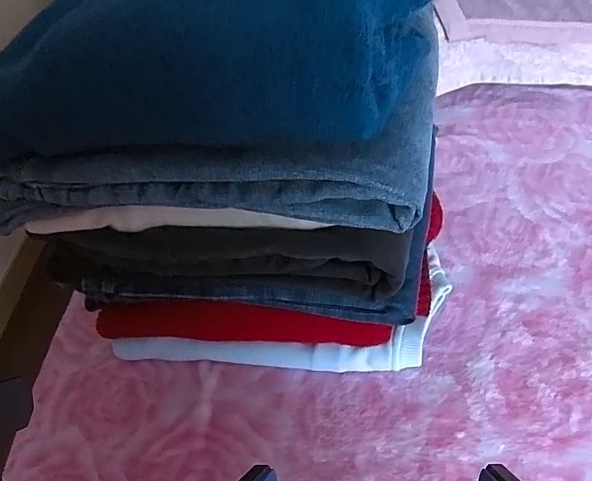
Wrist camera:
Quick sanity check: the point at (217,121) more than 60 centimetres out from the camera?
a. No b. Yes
a
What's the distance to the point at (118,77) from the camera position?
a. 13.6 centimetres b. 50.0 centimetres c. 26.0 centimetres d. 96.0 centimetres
c
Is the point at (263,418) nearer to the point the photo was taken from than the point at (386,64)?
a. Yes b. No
b
